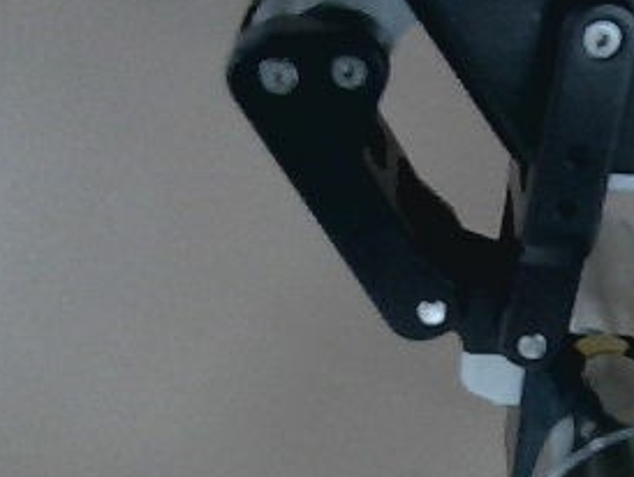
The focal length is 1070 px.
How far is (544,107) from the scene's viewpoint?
0.145 m

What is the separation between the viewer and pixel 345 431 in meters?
0.453

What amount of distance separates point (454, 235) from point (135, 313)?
0.308 metres

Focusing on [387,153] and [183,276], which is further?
[183,276]

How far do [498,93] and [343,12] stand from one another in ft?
0.077

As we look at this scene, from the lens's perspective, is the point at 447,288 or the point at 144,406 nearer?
the point at 447,288

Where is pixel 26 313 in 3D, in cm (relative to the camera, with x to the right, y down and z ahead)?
(-12.1, 3.3, 47.4)

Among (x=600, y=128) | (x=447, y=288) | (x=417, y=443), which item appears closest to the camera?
(x=600, y=128)

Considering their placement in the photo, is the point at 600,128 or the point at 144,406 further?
the point at 144,406

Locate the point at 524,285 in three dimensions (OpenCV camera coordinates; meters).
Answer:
(0.031, 0.007, 0.162)

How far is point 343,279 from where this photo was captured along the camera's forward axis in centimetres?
44.8

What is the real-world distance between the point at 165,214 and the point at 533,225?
31.8cm

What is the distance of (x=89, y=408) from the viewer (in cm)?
47.2

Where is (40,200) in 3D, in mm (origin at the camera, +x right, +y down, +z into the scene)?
(-113, -15, 468)

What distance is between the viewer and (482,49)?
145 millimetres

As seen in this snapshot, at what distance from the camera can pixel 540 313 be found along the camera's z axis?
0.165 metres

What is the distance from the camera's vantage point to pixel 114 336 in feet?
1.534

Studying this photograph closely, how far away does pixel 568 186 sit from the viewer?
0.150 m

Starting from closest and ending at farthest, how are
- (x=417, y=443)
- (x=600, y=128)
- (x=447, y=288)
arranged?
(x=600, y=128) < (x=447, y=288) < (x=417, y=443)

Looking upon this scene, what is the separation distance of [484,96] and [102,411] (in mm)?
354

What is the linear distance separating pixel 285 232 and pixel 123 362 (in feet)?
0.295

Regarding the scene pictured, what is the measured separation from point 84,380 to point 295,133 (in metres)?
0.343

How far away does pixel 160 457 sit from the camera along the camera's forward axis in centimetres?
46.9
